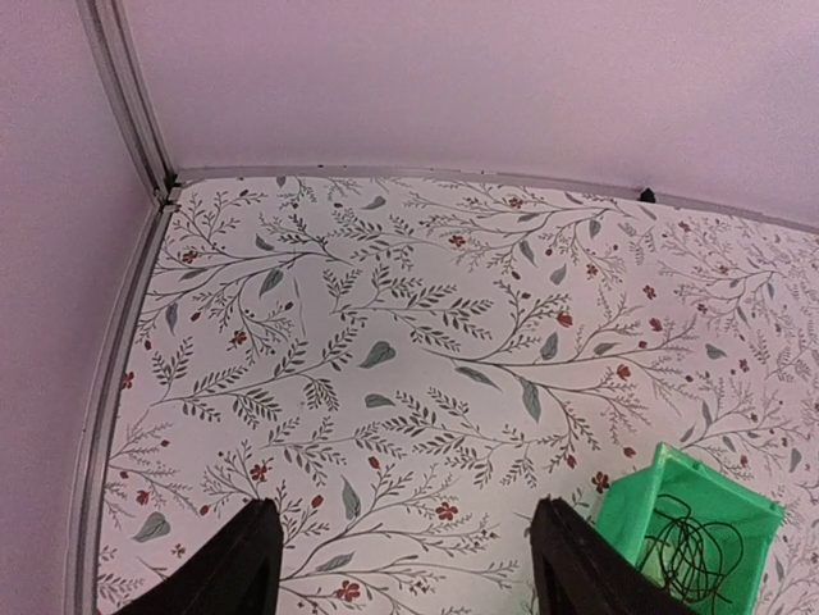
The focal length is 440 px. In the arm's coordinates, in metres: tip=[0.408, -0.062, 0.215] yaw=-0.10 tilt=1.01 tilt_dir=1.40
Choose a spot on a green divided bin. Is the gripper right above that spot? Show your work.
Green divided bin: pixel (714, 499)
Going straight down, the gripper lands at: (375, 539)
Error right in the image ≈ 0.242 m
Error up in the image ≈ 0.000 m
Image right, in the arm's axes = (cos(yaw), sin(yaw)) = (cos(-0.10), sin(-0.10)) = (0.995, -0.100)
Image up, in the arm's axes = (-sin(yaw), cos(yaw)) = (0.100, 0.995)
Move = error right · image right + error up · image up = 0.242 · (0.995, -0.100) + 0.000 · (0.100, 0.995) = (0.241, -0.024) m
Target = tip + move = (0.408, -0.062) + (0.241, -0.024) = (0.649, -0.086) m
Length of the move = √(0.241² + (-0.024)²) = 0.242 m
Lined up (within 0.02 m)? 0.242 ≥ 0.02, so no
